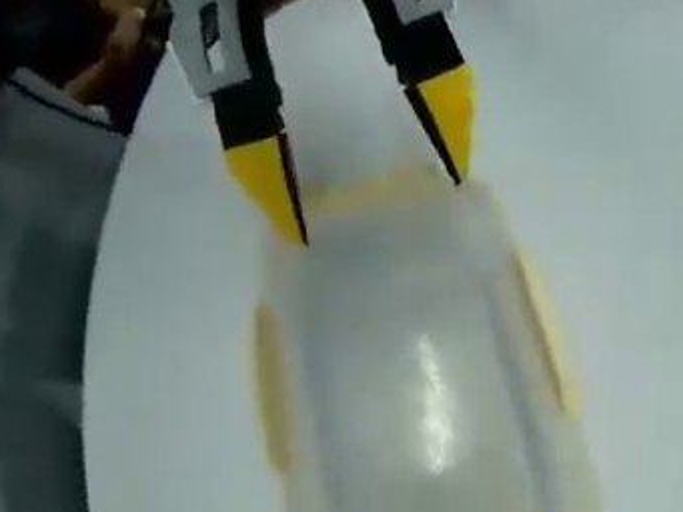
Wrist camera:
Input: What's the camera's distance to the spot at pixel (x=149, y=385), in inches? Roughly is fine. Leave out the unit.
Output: 10
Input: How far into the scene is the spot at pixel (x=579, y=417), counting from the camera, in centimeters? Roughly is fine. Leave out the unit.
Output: 18
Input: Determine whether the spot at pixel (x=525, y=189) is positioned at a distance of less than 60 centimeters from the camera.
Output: Yep
